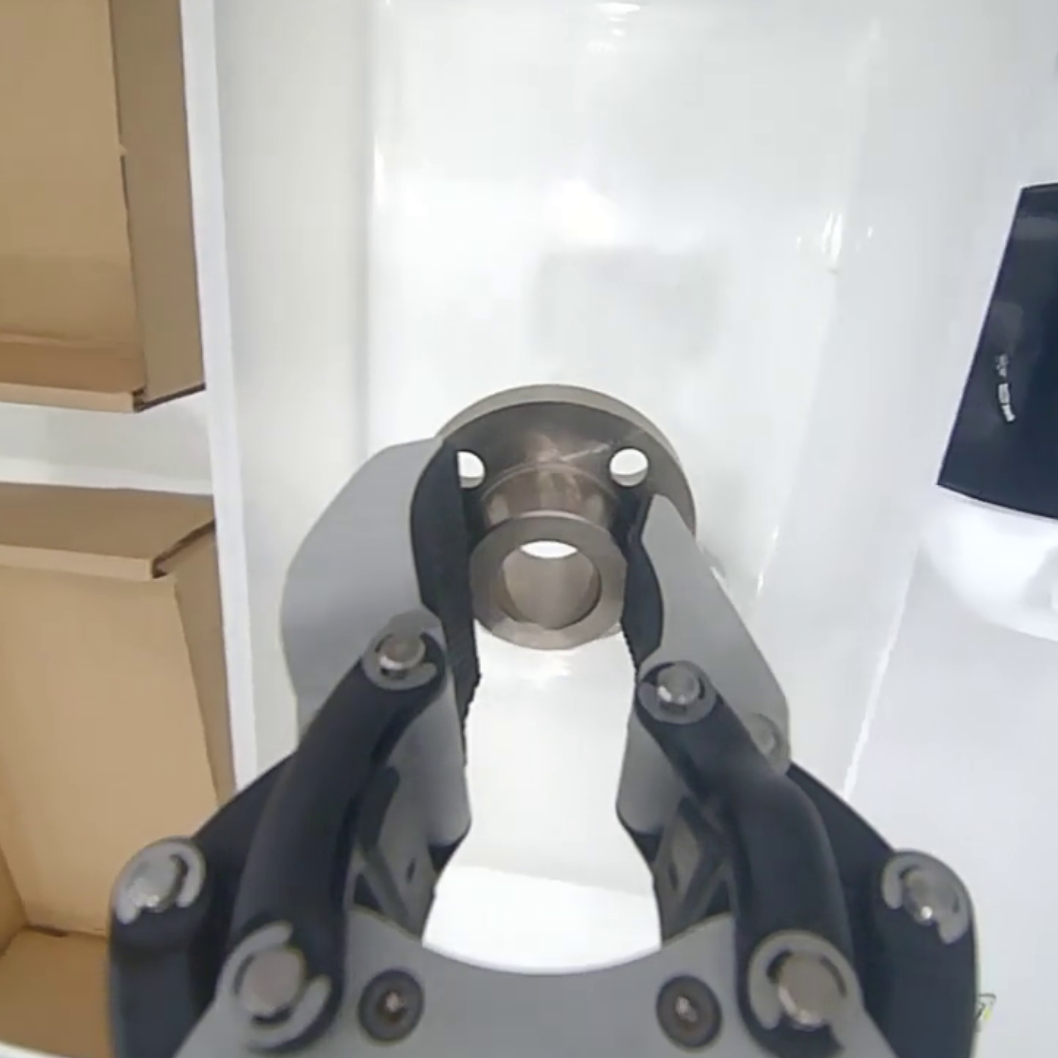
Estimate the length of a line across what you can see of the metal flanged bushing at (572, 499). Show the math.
True size ≈ 4.8 cm
Edges: (553, 387), (597, 637)
Size in the image = sqrt((597 - 553)^2 + (637 - 387)^2) = 254 px
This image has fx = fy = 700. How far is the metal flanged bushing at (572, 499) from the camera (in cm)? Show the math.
Depth = focal length * true size / size in the image = 700 * 4.8 / 254 = 13.2 cm
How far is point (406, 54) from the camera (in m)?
0.242
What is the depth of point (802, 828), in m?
0.073
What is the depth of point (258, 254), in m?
0.272
